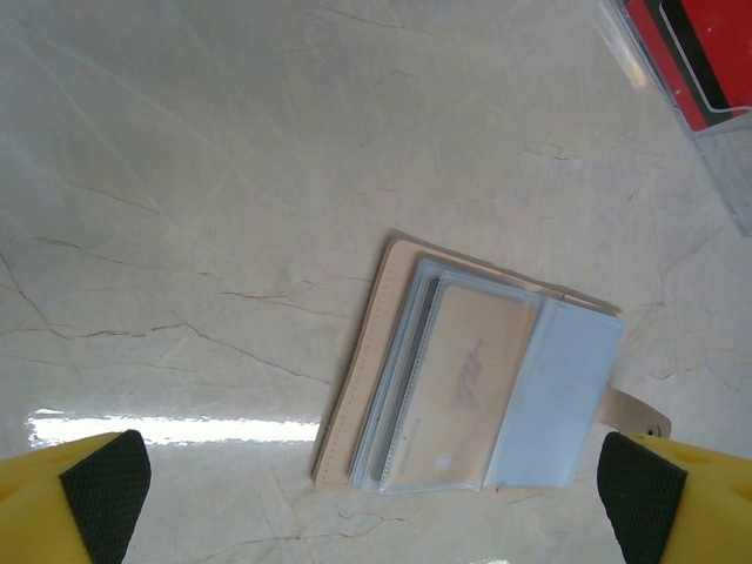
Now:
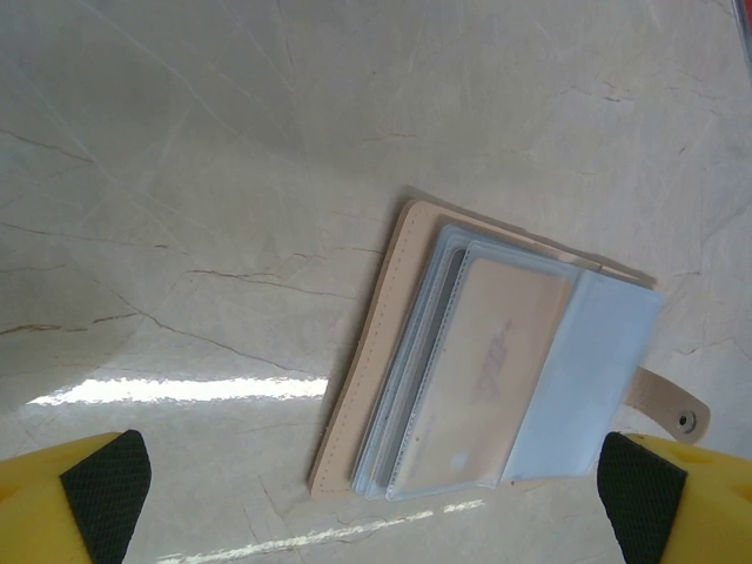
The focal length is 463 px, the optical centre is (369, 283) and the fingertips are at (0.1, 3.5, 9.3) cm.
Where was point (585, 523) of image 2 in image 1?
[576, 541]
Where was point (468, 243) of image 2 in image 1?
[441, 273]
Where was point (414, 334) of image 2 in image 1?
[399, 347]
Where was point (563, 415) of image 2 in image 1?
[539, 427]
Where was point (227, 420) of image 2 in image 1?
[247, 415]
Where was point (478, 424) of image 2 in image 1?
[459, 429]
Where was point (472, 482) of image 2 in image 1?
[458, 483]
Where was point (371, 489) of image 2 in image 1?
[366, 482]
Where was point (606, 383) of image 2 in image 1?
[579, 400]
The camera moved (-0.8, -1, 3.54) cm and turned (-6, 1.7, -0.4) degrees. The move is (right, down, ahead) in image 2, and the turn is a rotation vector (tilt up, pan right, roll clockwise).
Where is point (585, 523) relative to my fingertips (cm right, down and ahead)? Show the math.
Same point in image 1: (576, 541)
Lens distortion: small
Without the rotation = (576, 541) rotated by (6, -1.7, 0.4) degrees = (548, 479)
Shift in y = 479 − 523 = -44 px
Pixels from centre = 479 − 283 = 196 px
Depth = (focal length × move down − pixels from centre × move ahead) ÷ shift = (463 × (-1) − 196 × 3.54) ÷ (-44) = (-463 − 693.84) ÷ (-44) = -1156.84 ÷ (-44) = 26.3 cm
Right of the camera ≈ 12.5 cm
Down from the camera ≈ 13.8 cm
Offset = (right, down, depth) − fingertips = (12.5, 13.8, 26.3) − (0.1, 3.5, 9.3) = (12.4, 10.3, 17.0) cm
Would closing now pinch that exact spot? no
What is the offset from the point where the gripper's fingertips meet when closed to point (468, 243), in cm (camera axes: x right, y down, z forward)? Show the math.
Same point in image 1: (441, 273)
Lens distortion: small
Without the rotation = (441, 273) rotated by (6, -1.7, 0.4) degrees = (428, 225)
Shift in x = 428 − 468 = -40 px
Pixels from centre = 428 − 369 = 59 px
Depth = (focal length × move right − pixels from centre × move ahead) ÷ shift = (463 × (-0.8) − 59 × 3.54) ÷ (-40) = (-370.4 − 208.86) ÷ (-40) = -579.26 ÷ (-40) = 14.5 cm
Right of the camera = (x − centre x) × depth ÷ focal length = (468 − 369) × 14.5 ÷ 463 = 3.1 cm
Down from the camera = (y − centre y) × depth ÷ focal length = (243 − 283) × 14.5 ÷ 463 = -1.3 cm
Offset = (right, down, depth) − fingertips = (3.1, -1.3, 14.5) − (0.1, 3.5, 9.3) = (3.0, -4.8, 5.2) cm
Would closing now pinch that exact spot? no
